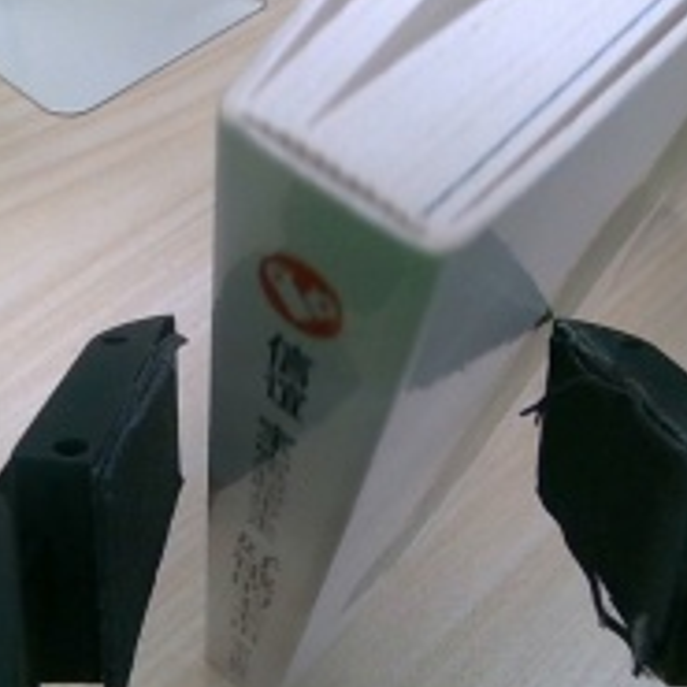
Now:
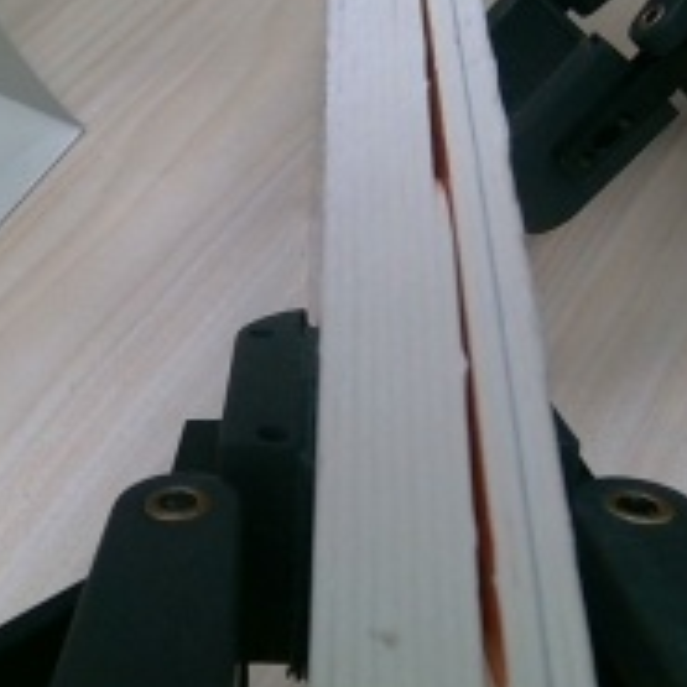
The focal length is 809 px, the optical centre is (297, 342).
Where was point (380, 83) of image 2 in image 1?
out of view
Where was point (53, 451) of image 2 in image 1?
[199, 238]
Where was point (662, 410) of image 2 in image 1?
out of view
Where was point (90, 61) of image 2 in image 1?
out of view
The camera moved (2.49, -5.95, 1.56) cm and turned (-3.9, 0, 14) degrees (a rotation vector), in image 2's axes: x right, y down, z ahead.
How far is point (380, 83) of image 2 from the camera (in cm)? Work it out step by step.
In image 1: out of view, so can't triangulate
Estimated depth: about 10.0 cm
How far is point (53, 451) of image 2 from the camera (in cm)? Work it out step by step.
In image 1: (199, 238)
Lens distortion: small
Corrected for the turn = (199, 238) rotated by (3.9, 0, -14) degrees = (169, 209)
Shift in y = 209 - 451 = -242 px
Pixels from centre = 209 - 342 = -133 px
Depth = (focal length * move down - pixels from centre * move ahead) / shift = (809 * (-5.95) - (-133) * 1.56) / (-242) = (-4813.55 - (-207.48)) / (-242) = -4606.07 / (-242) = 19.0 cm
